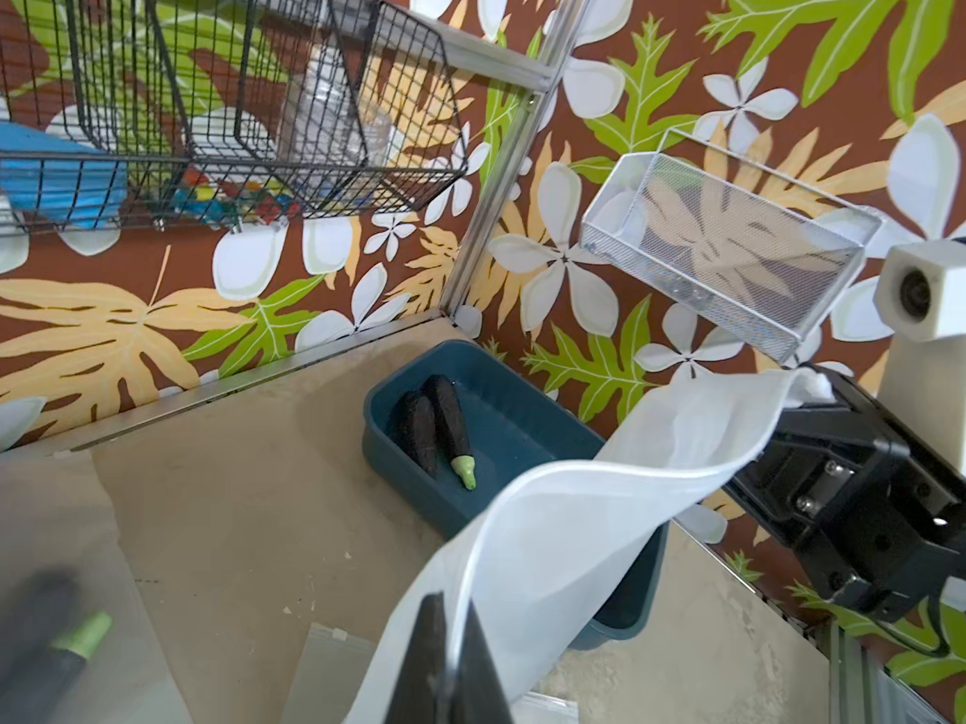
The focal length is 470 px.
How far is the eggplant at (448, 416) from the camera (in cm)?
59.4
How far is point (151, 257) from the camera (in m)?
0.42
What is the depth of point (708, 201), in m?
0.60
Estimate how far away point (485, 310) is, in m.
0.88
